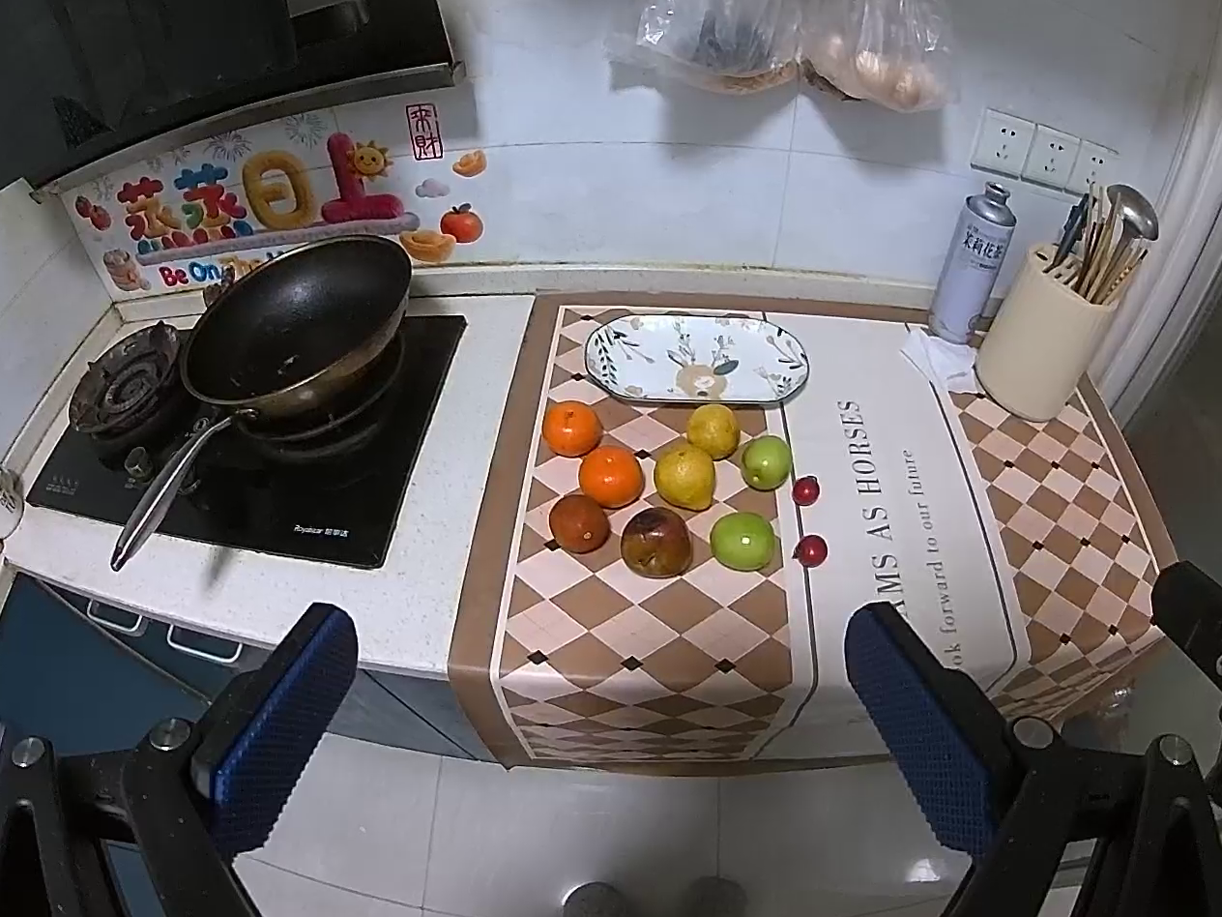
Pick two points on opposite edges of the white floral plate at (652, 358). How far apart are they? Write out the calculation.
Real size ~ 28.2 cm
Edges: (585, 357), (807, 360)
Apparent size = sqrt((807 - 585)**2 + (360 - 357)**2) = 222 px
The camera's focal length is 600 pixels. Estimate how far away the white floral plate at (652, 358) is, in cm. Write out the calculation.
Depth = focal length * real size / apparent size = 600 * 28.2 / 222 = 76.2 cm
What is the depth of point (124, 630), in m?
0.593
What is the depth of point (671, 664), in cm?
49.6
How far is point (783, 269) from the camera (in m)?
0.818
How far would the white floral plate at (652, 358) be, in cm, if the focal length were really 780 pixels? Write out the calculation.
Depth = focal length * real size / apparent size = 780 * 28.2 / 222 = 99.1 cm
